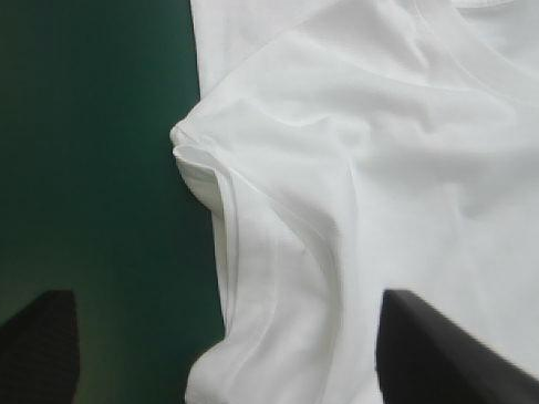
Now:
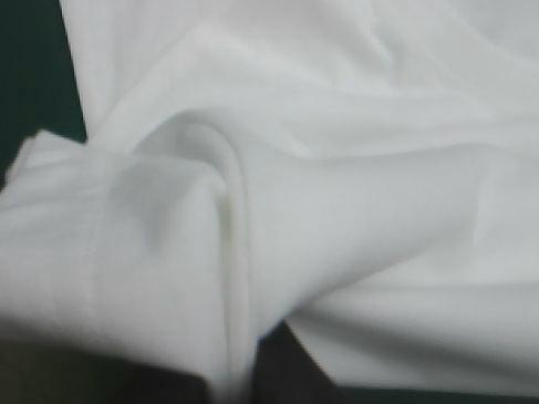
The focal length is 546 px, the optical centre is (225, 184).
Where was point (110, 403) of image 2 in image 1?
on the gripper
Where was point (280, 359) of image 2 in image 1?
on the gripper
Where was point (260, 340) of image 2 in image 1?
on the gripper
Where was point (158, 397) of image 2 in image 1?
on the gripper
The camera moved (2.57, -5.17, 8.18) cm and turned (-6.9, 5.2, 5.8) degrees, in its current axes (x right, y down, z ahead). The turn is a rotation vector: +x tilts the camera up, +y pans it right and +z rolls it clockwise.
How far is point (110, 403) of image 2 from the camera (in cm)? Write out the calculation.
Same point in image 1: it moves with the camera, so can't triangulate
Estimated depth: about 7.4 cm
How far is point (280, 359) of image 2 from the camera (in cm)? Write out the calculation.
Same point in image 1: it moves with the camera, so can't triangulate
Estimated depth: about 8.7 cm
